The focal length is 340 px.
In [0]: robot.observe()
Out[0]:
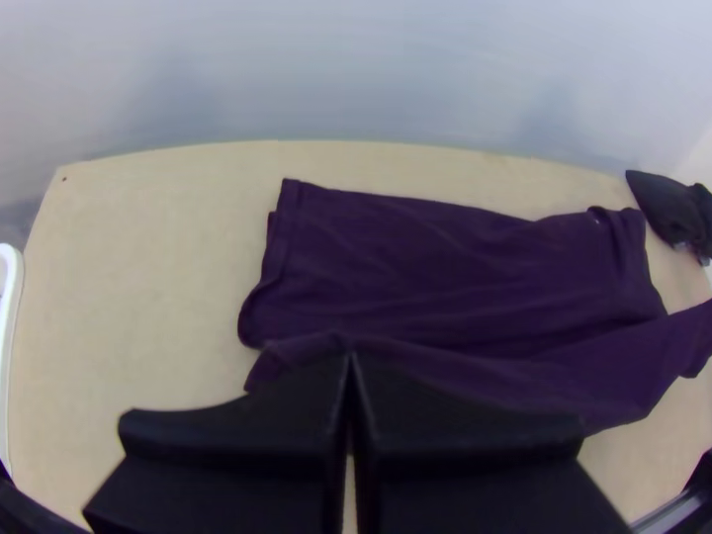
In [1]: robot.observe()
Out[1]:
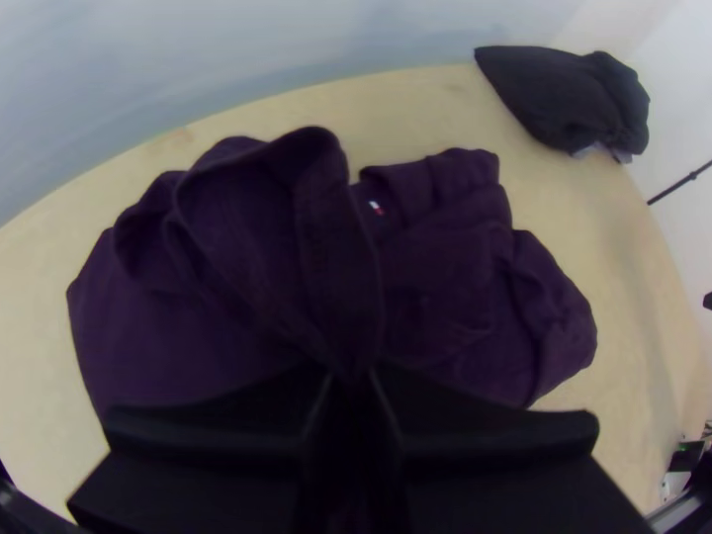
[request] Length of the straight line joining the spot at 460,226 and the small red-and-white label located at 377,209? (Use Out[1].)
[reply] 0.055 metres
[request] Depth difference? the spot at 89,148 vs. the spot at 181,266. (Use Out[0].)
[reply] 0.140 metres
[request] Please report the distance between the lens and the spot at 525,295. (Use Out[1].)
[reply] 0.208 metres
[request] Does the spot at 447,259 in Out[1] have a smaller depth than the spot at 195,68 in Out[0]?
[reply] yep
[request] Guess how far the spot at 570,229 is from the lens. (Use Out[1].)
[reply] 0.324 metres
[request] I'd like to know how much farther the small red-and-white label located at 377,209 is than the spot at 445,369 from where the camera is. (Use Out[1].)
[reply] 0.030 metres
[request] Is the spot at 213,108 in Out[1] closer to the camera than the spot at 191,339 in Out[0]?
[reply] nope
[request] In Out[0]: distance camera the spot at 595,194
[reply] 0.471 metres
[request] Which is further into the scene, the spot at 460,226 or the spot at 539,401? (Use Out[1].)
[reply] the spot at 539,401
